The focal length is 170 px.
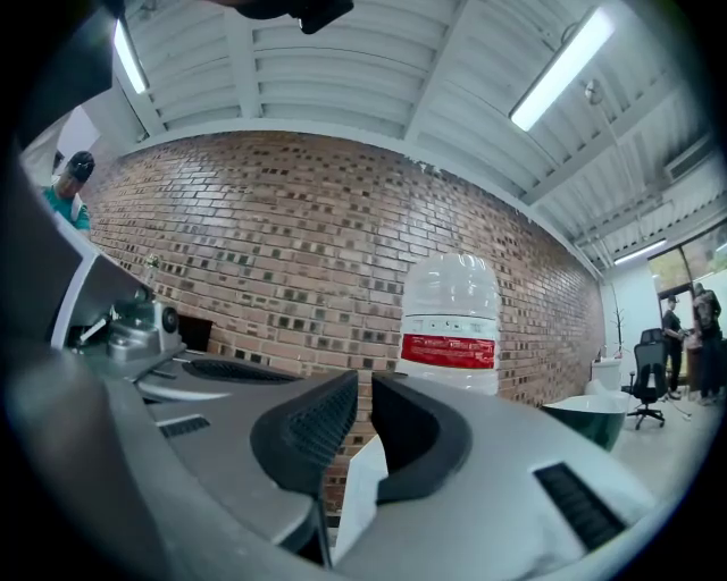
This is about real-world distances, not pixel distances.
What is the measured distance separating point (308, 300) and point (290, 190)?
62.7 cm

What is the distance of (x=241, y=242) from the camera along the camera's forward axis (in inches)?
27.84

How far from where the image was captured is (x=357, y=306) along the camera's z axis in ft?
2.437

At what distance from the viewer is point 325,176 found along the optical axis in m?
0.897

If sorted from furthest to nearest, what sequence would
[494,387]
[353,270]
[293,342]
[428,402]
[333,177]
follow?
[333,177], [353,270], [293,342], [494,387], [428,402]

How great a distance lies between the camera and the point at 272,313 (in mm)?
663

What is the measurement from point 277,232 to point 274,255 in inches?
5.03

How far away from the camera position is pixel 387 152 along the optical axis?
3.522 feet

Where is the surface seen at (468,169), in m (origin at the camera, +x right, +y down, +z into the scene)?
(0.958, -1.071, 1.241)

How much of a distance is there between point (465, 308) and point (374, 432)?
69.3cm

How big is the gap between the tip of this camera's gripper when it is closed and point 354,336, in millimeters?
623

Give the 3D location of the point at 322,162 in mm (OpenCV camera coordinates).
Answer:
(-262, -780, 925)

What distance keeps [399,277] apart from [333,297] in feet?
1.081

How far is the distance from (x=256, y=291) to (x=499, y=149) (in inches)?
89.74

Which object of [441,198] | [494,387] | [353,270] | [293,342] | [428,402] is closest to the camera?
[428,402]

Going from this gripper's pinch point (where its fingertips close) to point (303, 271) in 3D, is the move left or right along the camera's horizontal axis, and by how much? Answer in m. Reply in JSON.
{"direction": "left", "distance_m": 0.259}

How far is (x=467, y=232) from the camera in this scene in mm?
1012

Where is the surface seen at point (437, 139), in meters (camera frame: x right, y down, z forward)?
(0.695, -1.386, 1.233)

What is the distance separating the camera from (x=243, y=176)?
2.622ft

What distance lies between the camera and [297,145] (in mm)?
935

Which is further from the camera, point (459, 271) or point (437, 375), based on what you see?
point (459, 271)

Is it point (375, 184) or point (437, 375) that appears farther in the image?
point (375, 184)

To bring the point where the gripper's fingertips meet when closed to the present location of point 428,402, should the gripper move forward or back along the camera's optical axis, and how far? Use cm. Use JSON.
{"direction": "back", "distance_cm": 4.1}

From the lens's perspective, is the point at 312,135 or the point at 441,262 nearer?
the point at 441,262

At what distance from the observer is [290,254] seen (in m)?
0.742

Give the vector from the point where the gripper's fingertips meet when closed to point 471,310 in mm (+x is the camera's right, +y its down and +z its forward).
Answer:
(211, -8, 184)

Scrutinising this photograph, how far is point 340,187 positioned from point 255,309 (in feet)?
2.544
